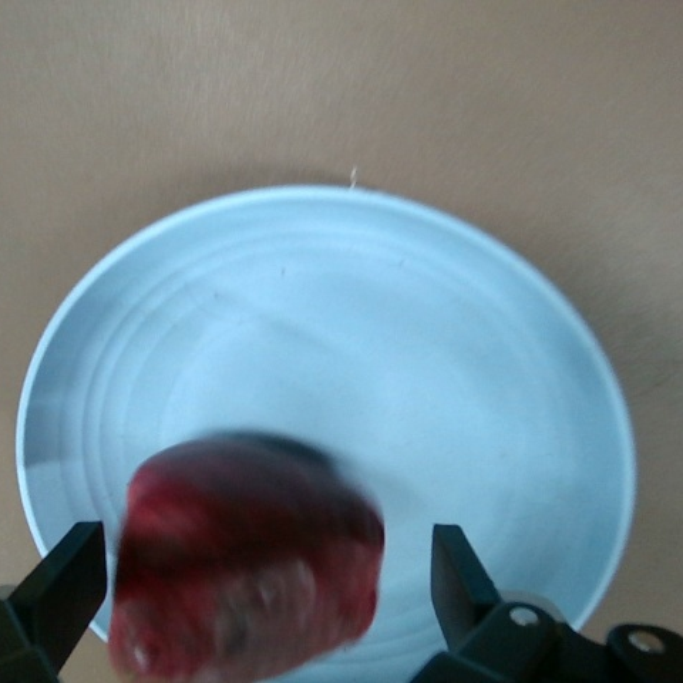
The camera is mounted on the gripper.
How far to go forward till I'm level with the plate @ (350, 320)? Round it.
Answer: 0.02 meters ahead.
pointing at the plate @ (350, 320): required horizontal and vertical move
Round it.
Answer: Shift 0.03 meters right and 0.07 meters up.
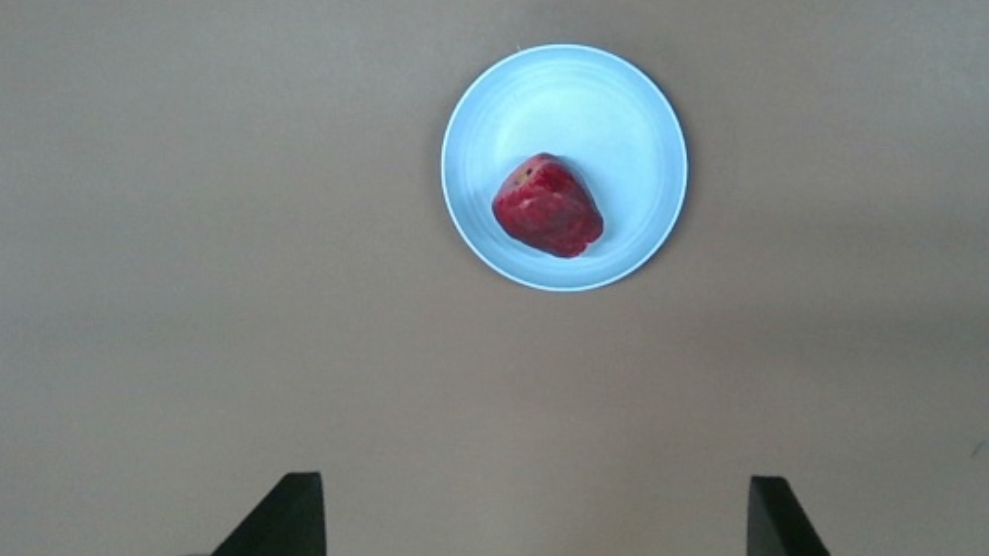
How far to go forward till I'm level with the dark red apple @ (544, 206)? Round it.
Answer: 0.38 meters ahead.
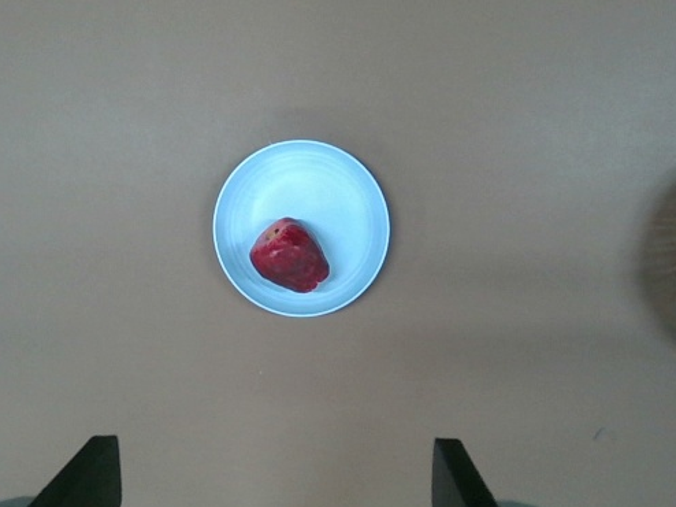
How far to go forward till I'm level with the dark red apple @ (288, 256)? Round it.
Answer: 0.40 meters ahead.
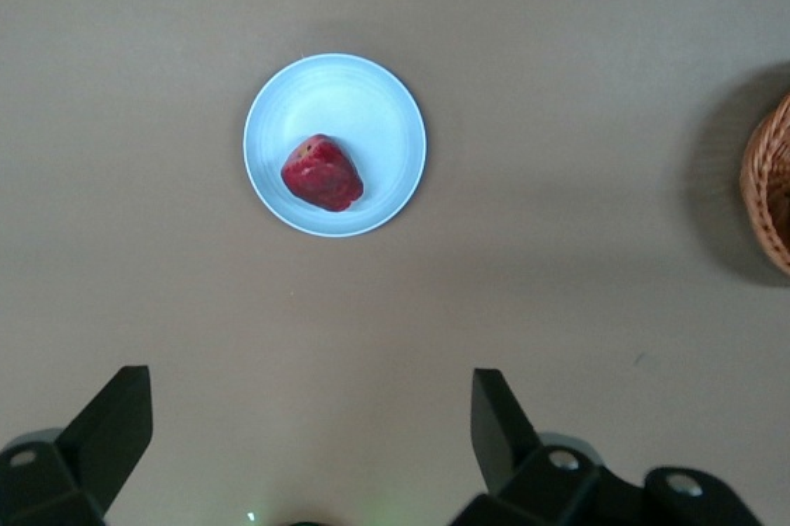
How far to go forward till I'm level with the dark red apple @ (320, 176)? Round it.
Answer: 0.39 meters ahead.
